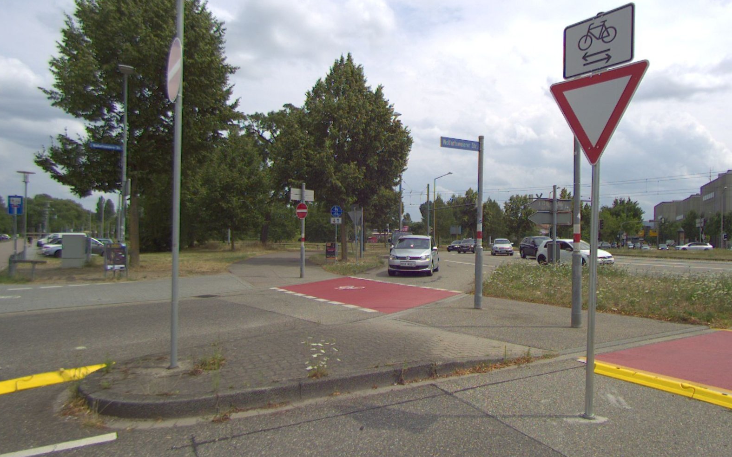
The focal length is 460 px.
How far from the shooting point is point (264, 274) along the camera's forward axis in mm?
17219

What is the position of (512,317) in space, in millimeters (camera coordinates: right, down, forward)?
(2664, 1549, 8129)

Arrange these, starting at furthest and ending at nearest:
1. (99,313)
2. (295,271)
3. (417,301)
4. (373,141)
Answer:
(373,141) > (295,271) > (417,301) > (99,313)

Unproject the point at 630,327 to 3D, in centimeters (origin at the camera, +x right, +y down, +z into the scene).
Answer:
(430, 155, 716)

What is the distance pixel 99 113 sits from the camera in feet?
57.5

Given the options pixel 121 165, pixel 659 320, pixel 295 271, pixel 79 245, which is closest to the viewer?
pixel 659 320

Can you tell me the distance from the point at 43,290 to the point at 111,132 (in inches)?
311

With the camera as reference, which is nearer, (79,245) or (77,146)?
(77,146)

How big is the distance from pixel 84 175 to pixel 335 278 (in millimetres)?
10683

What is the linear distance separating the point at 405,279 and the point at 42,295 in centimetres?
979

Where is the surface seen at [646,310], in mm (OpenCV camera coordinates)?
(5471, 1546, 8577)

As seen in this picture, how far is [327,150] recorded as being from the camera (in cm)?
2389

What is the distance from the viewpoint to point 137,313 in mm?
8707

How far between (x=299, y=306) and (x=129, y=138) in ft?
41.7

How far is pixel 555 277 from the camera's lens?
45.8 ft

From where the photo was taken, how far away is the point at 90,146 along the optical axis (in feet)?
60.5

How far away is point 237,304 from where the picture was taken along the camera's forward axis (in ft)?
32.0

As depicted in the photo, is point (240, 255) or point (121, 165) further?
point (240, 255)

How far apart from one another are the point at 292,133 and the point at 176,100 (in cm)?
2055

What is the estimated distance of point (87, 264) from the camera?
20.1 meters

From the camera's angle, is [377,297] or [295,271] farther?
[295,271]

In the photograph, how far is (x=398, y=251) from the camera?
61.1 ft

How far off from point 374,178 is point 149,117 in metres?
15.1
